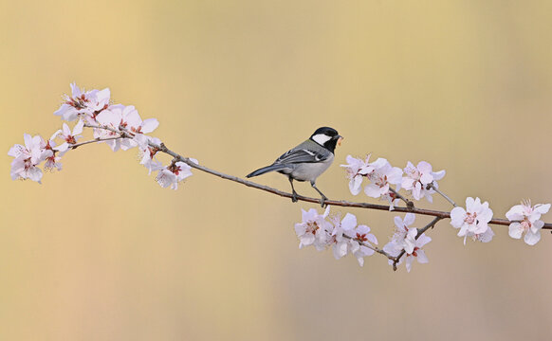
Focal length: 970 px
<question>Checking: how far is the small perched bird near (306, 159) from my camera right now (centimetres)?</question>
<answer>It's about 132.3 cm away.</answer>
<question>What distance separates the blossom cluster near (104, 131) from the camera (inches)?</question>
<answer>39.5 in, roughly.</answer>
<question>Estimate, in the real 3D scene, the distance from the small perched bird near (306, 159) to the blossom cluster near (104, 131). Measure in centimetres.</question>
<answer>38.9 cm or so.</answer>
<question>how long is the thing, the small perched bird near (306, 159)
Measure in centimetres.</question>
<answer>14.0 cm, roughly.</answer>
